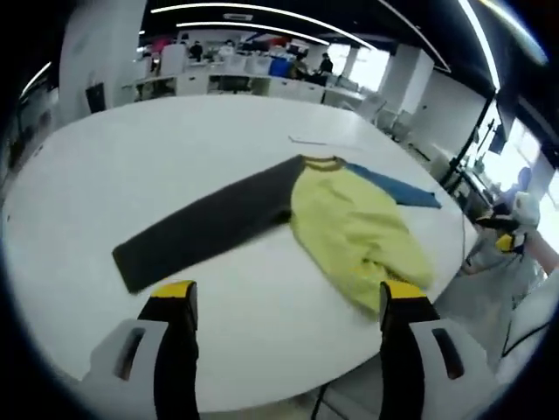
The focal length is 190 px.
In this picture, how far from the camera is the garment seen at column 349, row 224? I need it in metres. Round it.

0.33 metres

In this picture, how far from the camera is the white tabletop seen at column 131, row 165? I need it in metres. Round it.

0.33 metres

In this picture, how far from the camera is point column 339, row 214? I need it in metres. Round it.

0.35 metres

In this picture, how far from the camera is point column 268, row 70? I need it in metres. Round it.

1.97 metres

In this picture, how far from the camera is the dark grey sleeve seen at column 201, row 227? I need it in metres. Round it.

0.27 metres

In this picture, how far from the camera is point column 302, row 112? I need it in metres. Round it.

0.85 metres

